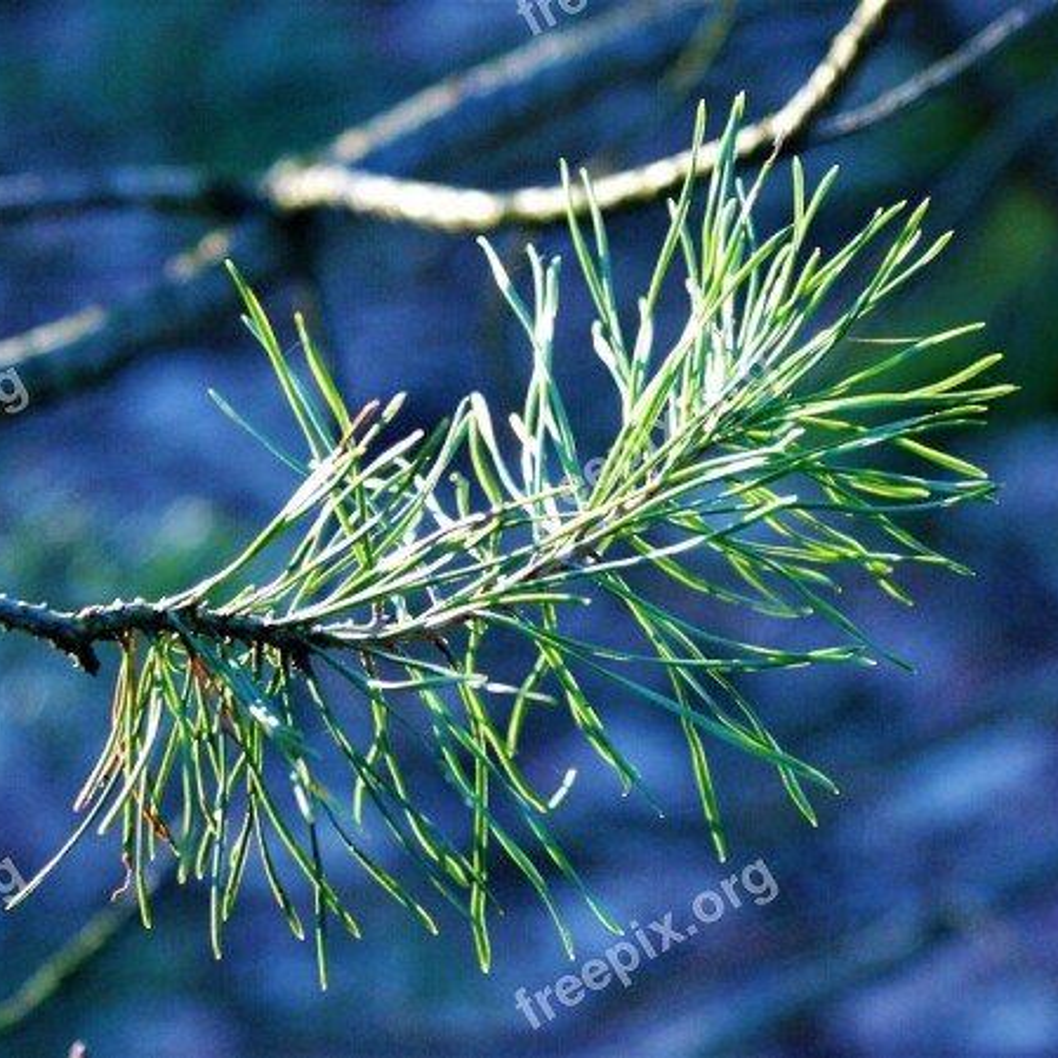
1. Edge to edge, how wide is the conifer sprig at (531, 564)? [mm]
~127 mm
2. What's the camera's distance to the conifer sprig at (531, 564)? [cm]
~48.9 cm
